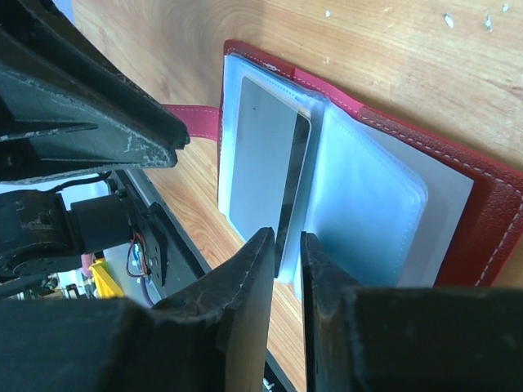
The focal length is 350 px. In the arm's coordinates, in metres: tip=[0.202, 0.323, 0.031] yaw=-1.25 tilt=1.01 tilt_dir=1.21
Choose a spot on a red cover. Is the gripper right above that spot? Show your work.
Red cover: pixel (507, 195)
Where the gripper would land: (296, 233)
Gap right in the picture ≈ 0.078 m
Gap up in the picture ≈ 0.034 m
Picture right, in the arm's axes = (cos(yaw), sin(yaw)) = (cos(-1.25), sin(-1.25)) = (0.315, -0.949)
Picture up, in the arm's axes = (-sin(yaw), cos(yaw)) = (0.949, 0.315)
Move = gap right × picture right + gap up × picture up = 0.078 × (0.315, -0.949) + 0.034 × (0.949, 0.315) = (0.057, -0.063) m
New position = tip + move = (0.202, 0.323) + (0.057, -0.063) = (0.259, 0.260) m
Length of the move = √(0.057² + (-0.063)²) = 0.085 m
Lined up (within 0.02 m)? 0.085 ≥ 0.02, so no
